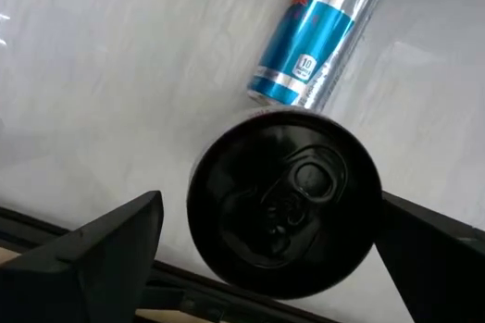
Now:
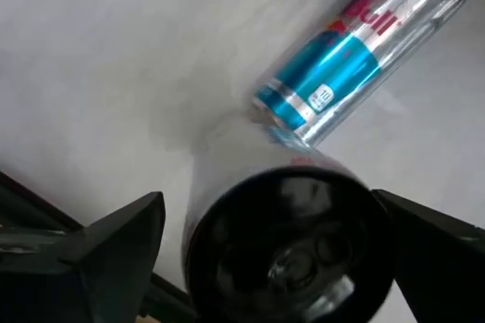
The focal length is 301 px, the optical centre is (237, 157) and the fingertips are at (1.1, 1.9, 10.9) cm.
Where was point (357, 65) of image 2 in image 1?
[330, 25]
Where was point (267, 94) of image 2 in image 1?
[256, 83]
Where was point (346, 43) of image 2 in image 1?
[313, 10]
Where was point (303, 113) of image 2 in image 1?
[293, 87]
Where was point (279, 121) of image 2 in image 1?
[275, 103]
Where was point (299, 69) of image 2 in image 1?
[278, 50]
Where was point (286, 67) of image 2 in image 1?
[266, 52]
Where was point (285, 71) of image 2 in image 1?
[267, 56]
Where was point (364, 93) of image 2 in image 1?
[346, 48]
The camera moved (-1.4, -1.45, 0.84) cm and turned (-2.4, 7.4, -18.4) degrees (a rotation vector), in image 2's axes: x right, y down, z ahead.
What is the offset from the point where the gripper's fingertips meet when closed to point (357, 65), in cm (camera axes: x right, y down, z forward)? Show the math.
In image 1: (330, 25)
Lens distortion: small
Without the rotation = (330, 25) rotated by (2.4, -7.4, 18.4) degrees = (328, 45)
Shift in x = 328 - 357 = -29 px
Pixels from centre = 328 - 237 = 91 px
Depth = (focal length * move right - pixels from centre * move ahead) / shift = (301 * (-1.4) - 91 * 0.84) / (-29) = (-421.4 - 76.44) / (-29) = -497.84 / (-29) = 17.2 cm
Right of the camera = (x - centre x) * depth / focal length = (357 - 237) * 17.2 / 301 = 6.9 cm
Down from the camera = (y - centre y) * depth / focal length = (65 - 157) * 17.2 / 301 = -5.3 cm
From the fingertips = (right, down, depth) - fingertips = (6.9, -5.3, 17.2) - (1.1, 1.9, 10.9) = (5.8, -7.2, 6.3) cm
Would closing now pinch that exact spot? no
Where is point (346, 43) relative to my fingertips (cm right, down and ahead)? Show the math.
In image 1: (313, 10)
Lens distortion: small
Without the rotation = (313, 10) rotated by (2.4, -7.4, 18.4) degrees = (318, 25)
Shift in x = 318 - 346 = -28 px
Pixels from centre = 318 - 237 = 81 px
Depth = (focal length * move right - pixels from centre * move ahead) / shift = (301 * (-1.4) - 81 * 0.84) / (-28) = (-421.4 - 68.04) / (-28) = -489.44 / (-28) = 17.5 cm
Right of the camera = (x - centre x) * depth / focal length = (346 - 237) * 17.5 / 301 = 6.3 cm
Down from the camera = (y - centre y) * depth / focal length = (43 - 157) * 17.5 / 301 = -6.6 cm
From the fingertips = (right, down, depth) - fingertips = (6.3, -6.6, 17.5) - (1.1, 1.9, 10.9) = (5.2, -8.5, 6.6) cm
Would closing now pinch that exact spot? no
